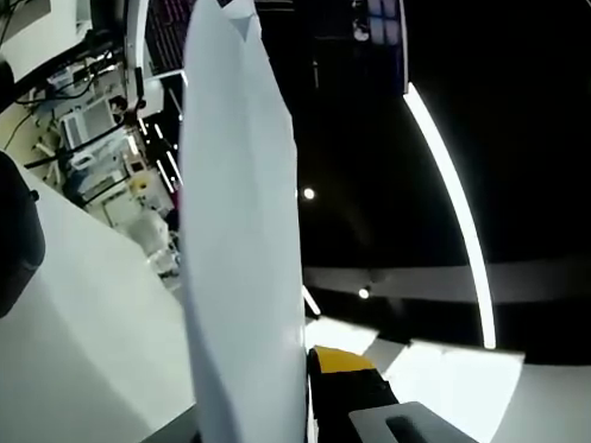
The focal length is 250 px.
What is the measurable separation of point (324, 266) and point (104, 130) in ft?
11.688

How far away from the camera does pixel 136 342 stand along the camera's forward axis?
7.70 inches

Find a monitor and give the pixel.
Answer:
(177, 10)

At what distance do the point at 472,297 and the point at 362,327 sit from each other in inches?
91.15

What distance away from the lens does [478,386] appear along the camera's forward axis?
1718mm

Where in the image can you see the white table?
[79, 335]

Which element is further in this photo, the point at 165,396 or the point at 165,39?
the point at 165,39

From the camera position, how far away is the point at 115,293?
231mm

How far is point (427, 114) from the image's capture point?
1.451 meters

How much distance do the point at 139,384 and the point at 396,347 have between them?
3.824 meters

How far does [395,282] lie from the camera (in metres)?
2.938

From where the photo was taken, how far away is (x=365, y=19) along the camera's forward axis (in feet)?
1.507

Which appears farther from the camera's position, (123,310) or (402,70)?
(402,70)

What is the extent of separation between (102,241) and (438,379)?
331.4 cm

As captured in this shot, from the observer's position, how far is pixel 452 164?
1.489m

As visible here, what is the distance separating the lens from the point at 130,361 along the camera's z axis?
0.150 metres

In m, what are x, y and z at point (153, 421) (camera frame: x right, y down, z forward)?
(-0.097, 0.133, 0.108)

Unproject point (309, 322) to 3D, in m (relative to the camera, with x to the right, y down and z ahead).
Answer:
(0.305, 2.178, 5.129)

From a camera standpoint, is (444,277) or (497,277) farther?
(444,277)
